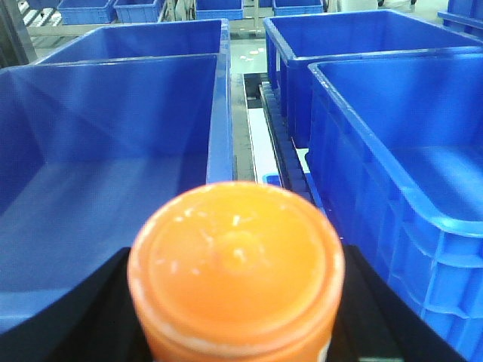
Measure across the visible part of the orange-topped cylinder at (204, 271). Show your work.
True size ~ 4.7 cm
Edges: (128, 271), (344, 271)
Size in the image = 344 - 128 = 216 px
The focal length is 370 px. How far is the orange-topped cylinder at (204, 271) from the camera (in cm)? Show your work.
Distance = focal length * true size / size in the image = 370 * 4.7 / 216 = 8.1 cm
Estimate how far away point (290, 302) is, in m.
0.075
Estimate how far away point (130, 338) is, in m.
0.081
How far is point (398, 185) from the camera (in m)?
0.257
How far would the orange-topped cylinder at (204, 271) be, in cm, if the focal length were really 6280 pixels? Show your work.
Distance = focal length * true size / size in the image = 6280 * 4.7 / 216 = 136.6 cm
